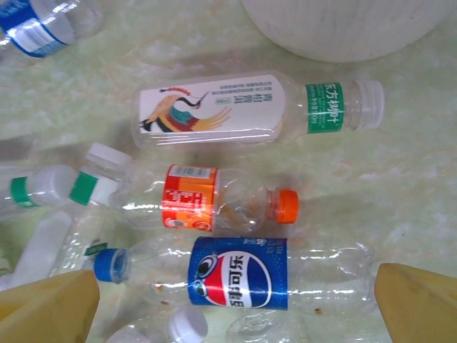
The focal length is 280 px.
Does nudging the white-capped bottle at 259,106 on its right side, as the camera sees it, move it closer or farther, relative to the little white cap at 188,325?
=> Closer.
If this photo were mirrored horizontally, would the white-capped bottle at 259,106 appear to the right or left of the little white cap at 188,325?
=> Left.
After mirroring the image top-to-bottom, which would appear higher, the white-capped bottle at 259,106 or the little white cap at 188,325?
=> The little white cap.
